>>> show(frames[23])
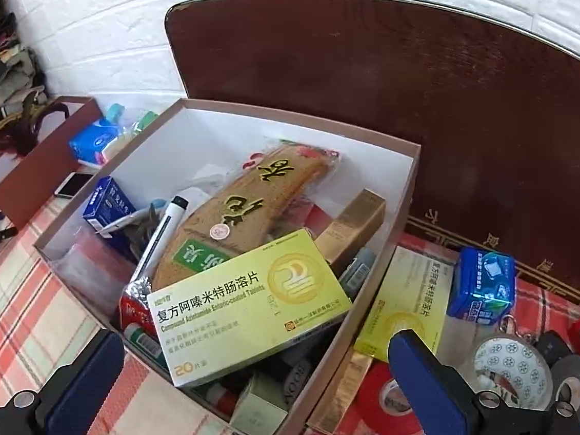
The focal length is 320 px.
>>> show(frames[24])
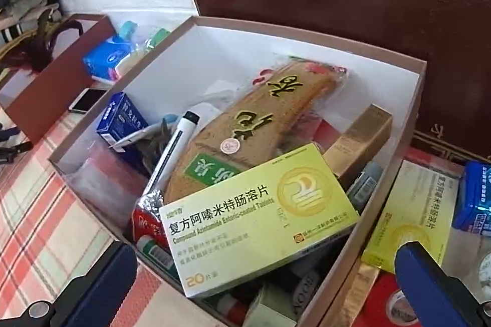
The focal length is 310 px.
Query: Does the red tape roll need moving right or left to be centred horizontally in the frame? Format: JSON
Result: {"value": "left"}
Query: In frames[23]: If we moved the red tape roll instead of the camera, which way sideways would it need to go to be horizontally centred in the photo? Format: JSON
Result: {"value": "left"}
